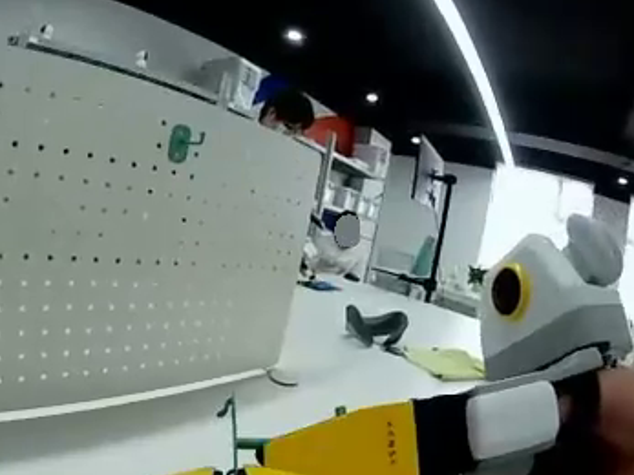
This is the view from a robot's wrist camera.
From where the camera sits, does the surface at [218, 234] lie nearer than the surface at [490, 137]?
yes
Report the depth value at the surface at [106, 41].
2416 mm
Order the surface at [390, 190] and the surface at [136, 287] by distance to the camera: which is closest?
the surface at [136, 287]
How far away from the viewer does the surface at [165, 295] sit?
422 mm
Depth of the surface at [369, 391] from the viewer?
634 mm
